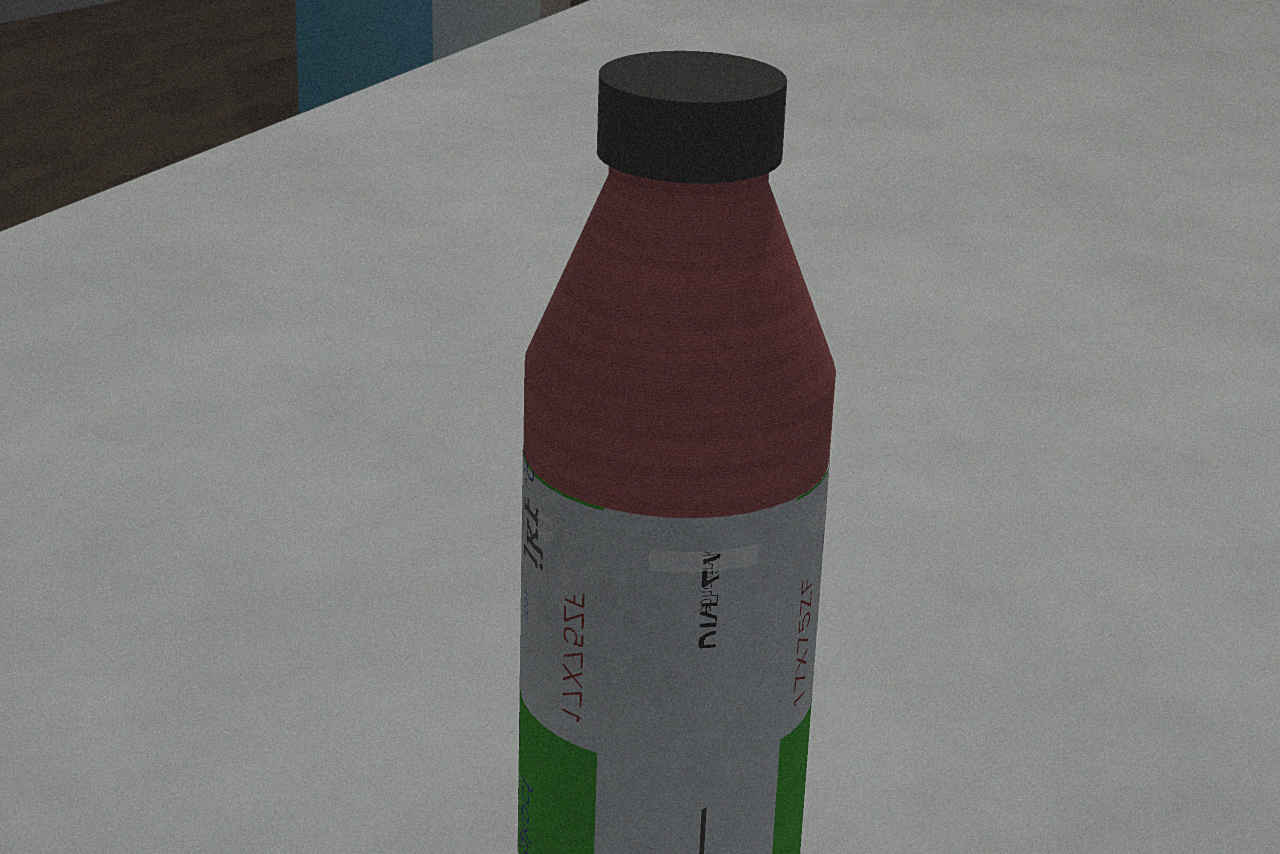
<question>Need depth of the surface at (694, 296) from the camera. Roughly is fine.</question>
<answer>Approximately 35 centimeters</answer>
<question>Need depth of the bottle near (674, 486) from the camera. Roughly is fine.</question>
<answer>Approximately 36 centimeters</answer>
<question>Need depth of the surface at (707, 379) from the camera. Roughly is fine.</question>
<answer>Approximately 36 centimeters</answer>
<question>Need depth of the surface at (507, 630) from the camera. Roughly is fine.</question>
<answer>Approximately 52 centimeters</answer>
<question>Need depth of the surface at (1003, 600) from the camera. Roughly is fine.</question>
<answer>Approximately 54 centimeters</answer>
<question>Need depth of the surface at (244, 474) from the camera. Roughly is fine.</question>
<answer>Approximately 59 centimeters</answer>
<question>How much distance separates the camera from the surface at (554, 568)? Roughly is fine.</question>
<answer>Approximately 38 centimeters</answer>
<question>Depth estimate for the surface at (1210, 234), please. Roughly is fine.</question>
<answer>Approximately 79 centimeters</answer>
